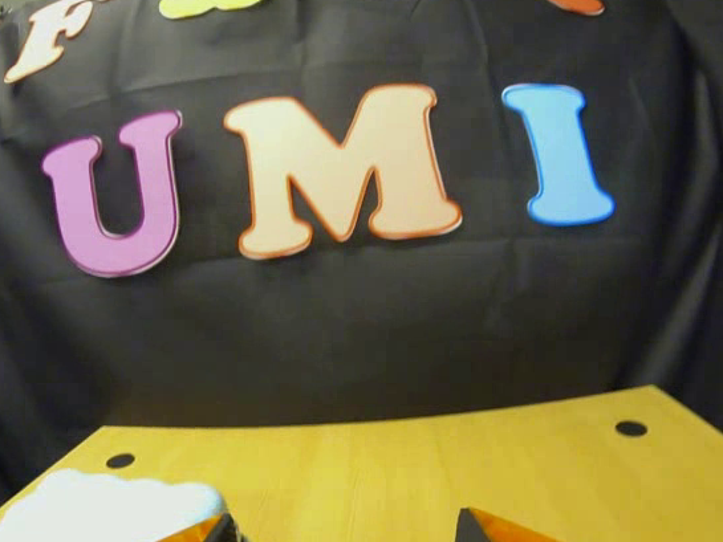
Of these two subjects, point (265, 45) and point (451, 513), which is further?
point (265, 45)

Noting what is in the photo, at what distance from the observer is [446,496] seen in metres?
0.434

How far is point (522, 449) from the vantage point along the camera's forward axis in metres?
0.513

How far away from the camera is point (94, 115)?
64.4cm

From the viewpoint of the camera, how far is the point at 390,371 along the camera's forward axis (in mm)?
690

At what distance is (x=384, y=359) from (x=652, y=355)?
527 millimetres

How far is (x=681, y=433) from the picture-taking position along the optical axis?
1.488ft

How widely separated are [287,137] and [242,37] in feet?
0.853

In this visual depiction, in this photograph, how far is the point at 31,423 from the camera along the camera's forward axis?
0.698m

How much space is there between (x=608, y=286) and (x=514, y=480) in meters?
0.431

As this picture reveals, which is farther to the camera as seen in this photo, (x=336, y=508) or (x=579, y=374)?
(x=579, y=374)

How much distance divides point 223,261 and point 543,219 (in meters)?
0.538

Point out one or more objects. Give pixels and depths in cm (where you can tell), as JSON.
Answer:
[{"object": "white suitcase", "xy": [66, 529]}, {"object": "table", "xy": [397, 489], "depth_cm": 46.2}]

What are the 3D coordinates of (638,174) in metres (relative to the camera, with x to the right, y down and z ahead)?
(0.520, -0.231, 0.665)

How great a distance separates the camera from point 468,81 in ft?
2.160

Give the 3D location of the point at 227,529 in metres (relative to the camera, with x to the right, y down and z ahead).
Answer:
(-0.047, 0.100, 0.116)

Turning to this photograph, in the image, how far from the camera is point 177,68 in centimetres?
64.3
